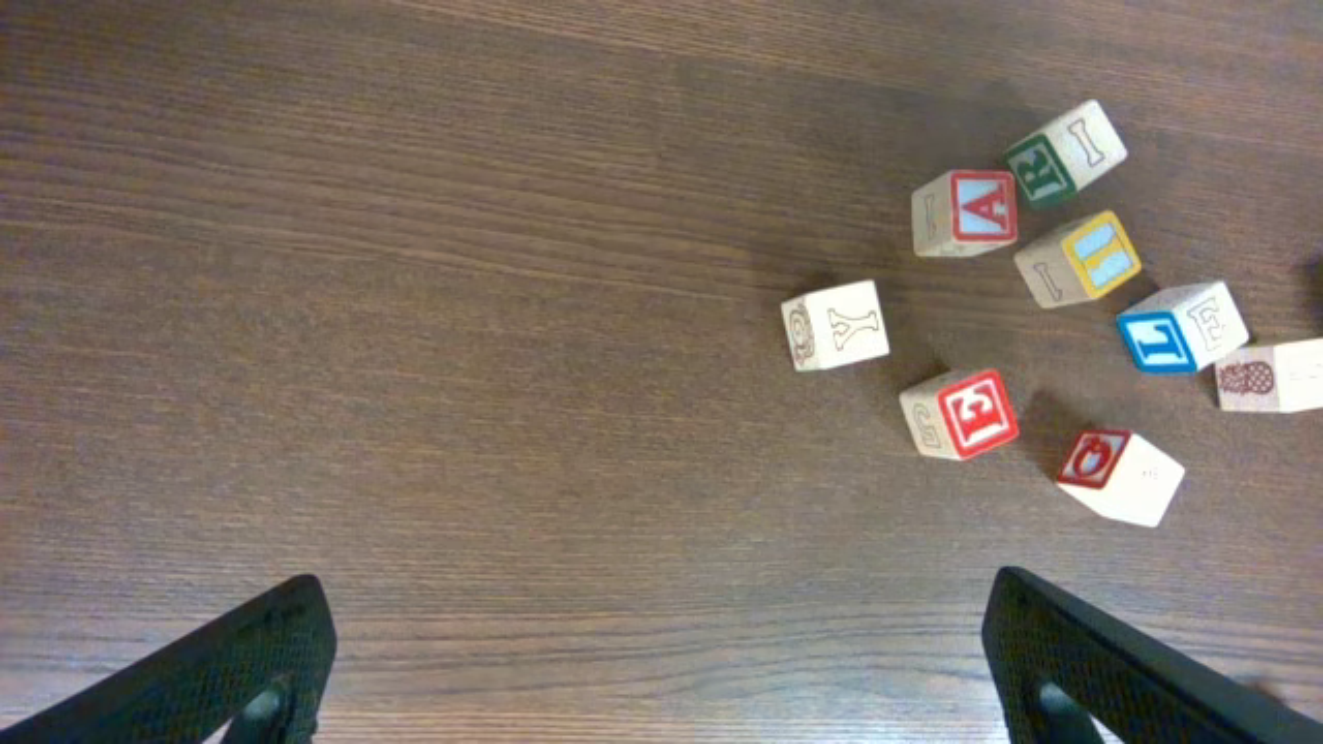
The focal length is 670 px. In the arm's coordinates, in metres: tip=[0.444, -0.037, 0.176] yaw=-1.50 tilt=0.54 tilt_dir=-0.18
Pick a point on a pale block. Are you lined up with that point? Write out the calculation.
Pale block: pixel (834, 317)
Going straight down, the gripper lands at: (593, 485)
Gap right in the image ≈ 0.091 m
Gap up in the image ≈ 0.068 m
Image right, in the arm's axes = (cos(yaw), sin(yaw)) = (cos(-1.50), sin(-1.50)) = (0.071, -0.997)
Image up, in the arm's axes = (-sin(yaw), cos(yaw)) = (0.997, 0.071)
Move = gap right × image right + gap up × image up = 0.091 × (0.071, -0.997) + 0.068 × (0.997, 0.071) = (0.074, -0.086) m
Target = tip + move = (0.444, -0.037) + (0.074, -0.086) = (0.518, -0.123) m
Distance to move = √(0.074² + (-0.086)²) = 0.113 m
Lined up (within 0.02 m)? 0.113 ≥ 0.02, so no
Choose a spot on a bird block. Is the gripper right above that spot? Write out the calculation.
Bird block: pixel (1071, 151)
Going straight down, the gripper lands at: (593, 485)
Gap right in the image ≈ 0.198 m
Gap up in the image ≈ 0.142 m
Image right, in the arm's axes = (cos(yaw), sin(yaw)) = (cos(-1.50), sin(-1.50)) = (0.071, -0.997)
Image up, in the arm's axes = (-sin(yaw), cos(yaw)) = (0.997, 0.071)
Move = gap right × image right + gap up × image up = 0.198 × (0.071, -0.997) + 0.142 × (0.997, 0.071) = (0.156, -0.187) m
Target = tip + move = (0.444, -0.037) + (0.156, -0.187) = (0.600, -0.224) m
Distance to move = √(0.156² + (-0.187)²) = 0.244 m
Lined up (within 0.02 m)? 0.244 ≥ 0.02, so no
